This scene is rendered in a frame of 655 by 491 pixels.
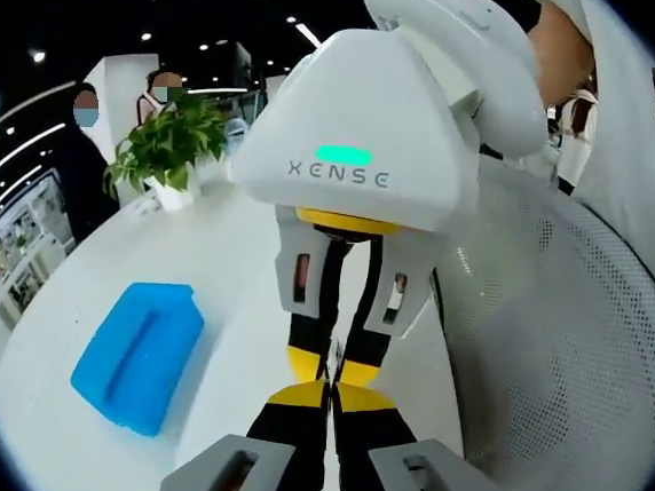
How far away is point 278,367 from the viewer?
20.0 centimetres

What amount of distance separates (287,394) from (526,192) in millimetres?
284

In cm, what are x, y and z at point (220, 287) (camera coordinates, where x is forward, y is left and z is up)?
(30.5, 14.6, -5.6)

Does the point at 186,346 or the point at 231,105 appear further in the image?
the point at 231,105

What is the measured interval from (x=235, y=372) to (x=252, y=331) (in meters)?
0.052

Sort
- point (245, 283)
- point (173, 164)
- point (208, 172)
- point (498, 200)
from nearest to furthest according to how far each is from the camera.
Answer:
point (498, 200), point (245, 283), point (173, 164), point (208, 172)

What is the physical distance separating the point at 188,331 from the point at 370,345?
0.202m

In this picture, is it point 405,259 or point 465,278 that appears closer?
point 405,259

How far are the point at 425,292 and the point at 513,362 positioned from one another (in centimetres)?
14.7

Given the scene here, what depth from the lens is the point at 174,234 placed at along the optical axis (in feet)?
1.544

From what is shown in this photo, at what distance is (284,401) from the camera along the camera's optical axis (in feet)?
0.265

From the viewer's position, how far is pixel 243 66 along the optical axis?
59.46 inches

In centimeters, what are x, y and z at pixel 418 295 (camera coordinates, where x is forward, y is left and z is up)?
(10.8, -4.4, -2.4)

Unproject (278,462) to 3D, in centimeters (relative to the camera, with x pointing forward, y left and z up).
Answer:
(4.2, 1.3, -5.5)

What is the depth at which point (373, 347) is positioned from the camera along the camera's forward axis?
0.119 m

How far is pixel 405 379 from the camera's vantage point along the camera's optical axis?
0.178 m

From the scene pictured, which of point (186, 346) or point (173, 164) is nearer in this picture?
point (186, 346)

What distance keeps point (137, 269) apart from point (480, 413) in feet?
1.846

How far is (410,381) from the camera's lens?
0.175 m

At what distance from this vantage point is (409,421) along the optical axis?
0.473 ft

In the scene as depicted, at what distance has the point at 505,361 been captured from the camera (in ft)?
0.516

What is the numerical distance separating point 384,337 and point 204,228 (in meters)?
0.465

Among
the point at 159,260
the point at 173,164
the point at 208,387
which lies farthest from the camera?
the point at 173,164
